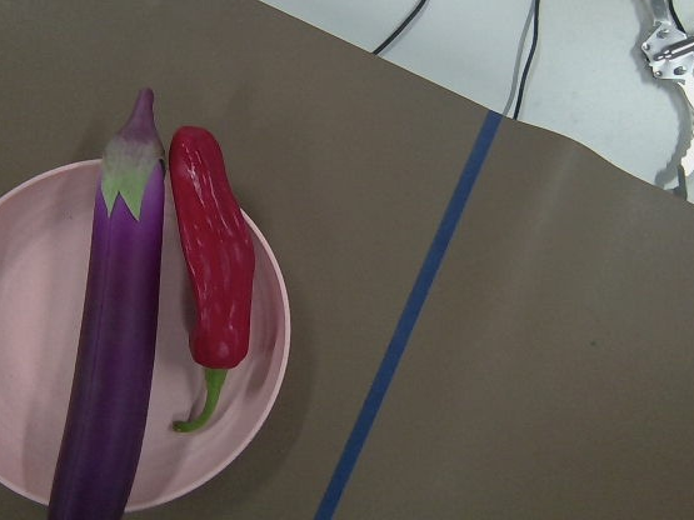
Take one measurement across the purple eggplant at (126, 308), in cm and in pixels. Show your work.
Real size ≈ 3.7 cm
Edge pixels: (86, 302), (156, 313)
Size in the image = sqrt((156 - 86)^2 + (313 - 302)^2) = 71 px
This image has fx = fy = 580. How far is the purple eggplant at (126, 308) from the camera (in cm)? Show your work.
Distance from the camera = focal length * real size / size in the image = 580 * 3.7 / 71 = 30.2 cm
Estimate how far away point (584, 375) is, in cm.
37.6
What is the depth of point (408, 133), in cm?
38.1
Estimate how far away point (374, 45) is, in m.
0.486
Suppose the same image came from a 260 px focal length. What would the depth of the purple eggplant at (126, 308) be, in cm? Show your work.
Distance from the camera = focal length * real size / size in the image = 260 * 3.7 / 71 = 13.5 cm
